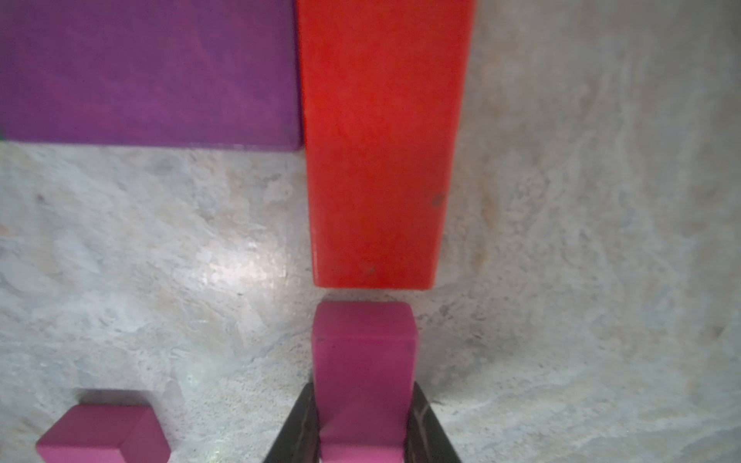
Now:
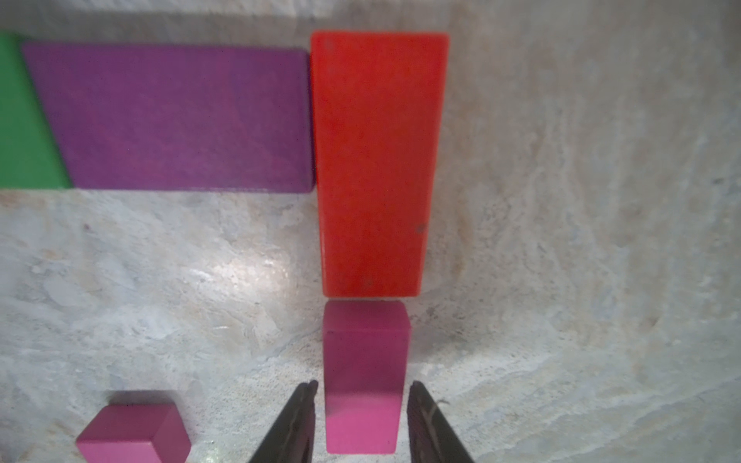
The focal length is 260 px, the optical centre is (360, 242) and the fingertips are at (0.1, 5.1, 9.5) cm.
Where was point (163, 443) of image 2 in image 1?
[134, 451]
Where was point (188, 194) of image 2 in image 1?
[154, 158]
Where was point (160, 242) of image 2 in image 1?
[126, 217]
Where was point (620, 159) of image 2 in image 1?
[695, 122]
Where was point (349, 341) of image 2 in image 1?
[344, 348]
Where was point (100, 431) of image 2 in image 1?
[66, 434]
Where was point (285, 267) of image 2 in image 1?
[272, 251]
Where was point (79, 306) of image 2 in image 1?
[39, 292]
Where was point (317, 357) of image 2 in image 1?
[309, 360]
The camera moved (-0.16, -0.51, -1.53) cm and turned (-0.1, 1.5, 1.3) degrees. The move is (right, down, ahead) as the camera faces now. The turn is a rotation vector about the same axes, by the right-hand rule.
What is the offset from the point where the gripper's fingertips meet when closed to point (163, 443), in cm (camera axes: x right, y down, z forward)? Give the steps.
Same point in image 1: (134, 451)
Lens distortion: small
With the camera's turn undone = (134, 451) rotated by (0.1, -1.5, -1.3) degrees = (127, 460)
Parallax in x = 127 - 163 = -36 px
Pixels from centre = 127 - 360 = -233 px
Depth = (focal length * move right - pixels from centre * move ahead) / parallax = (260 * (-0.16) - (-233) * (-1.53)) / (-36) = (-41.6 - 356.49) / (-36) = -398.09 / (-36) = 11.1 cm
Right of the camera: about -8.4 cm
Down from the camera: about 8.0 cm
From the fingertips = (right, down, depth) - fingertips = (-8.4, 8.0, 11.1) - (0.1, 5.1, 9.5) = (-8.5, 2.9, 1.6) cm
Between the fingers? no
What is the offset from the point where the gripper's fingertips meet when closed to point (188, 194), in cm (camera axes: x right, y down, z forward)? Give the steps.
Same point in image 1: (154, 158)
Lens distortion: small
With the camera's turn undone = (154, 158) rotated by (0.1, -1.5, -1.3) degrees = (141, 161)
Parallax in x = 141 - 188 = -47 px
Pixels from centre = 141 - 360 = -219 px
Depth = (focal length * move right - pixels from centre * move ahead) / parallax = (260 * (-0.16) - (-219) * (-1.53)) / (-47) = (-41.6 - 335.07) / (-47) = -376.67 / (-47) = 8.0 cm
Right of the camera = (x - centre x) * depth / focal length = (188 - 360) * 8.0 / 260 = -5.3 cm
Down from the camera = (y - centre y) * depth / focal length = (194 - 242) * 8.0 / 260 = -1.5 cm
From the fingertips = (right, down, depth) - fingertips = (-5.3, -1.5, 8.0) - (0.1, 5.1, 9.5) = (-5.4, -6.6, -1.5) cm
Between the fingers? no
